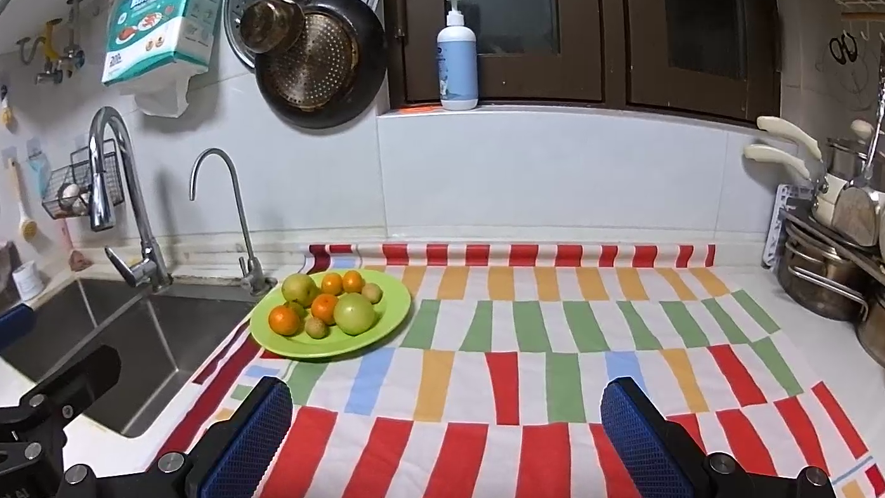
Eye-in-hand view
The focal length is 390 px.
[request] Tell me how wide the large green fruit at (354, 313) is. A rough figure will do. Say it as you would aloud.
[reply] five centimetres
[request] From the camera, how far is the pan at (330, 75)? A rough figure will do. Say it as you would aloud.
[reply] fifty-one centimetres
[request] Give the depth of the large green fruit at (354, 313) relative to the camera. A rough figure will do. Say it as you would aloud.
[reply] forty-five centimetres
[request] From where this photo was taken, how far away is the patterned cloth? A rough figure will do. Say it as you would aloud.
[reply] twenty-seven centimetres
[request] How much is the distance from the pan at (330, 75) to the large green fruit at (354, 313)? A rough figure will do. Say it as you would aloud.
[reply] thirty-five centimetres
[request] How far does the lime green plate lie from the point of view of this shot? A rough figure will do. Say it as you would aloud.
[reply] fifty centimetres
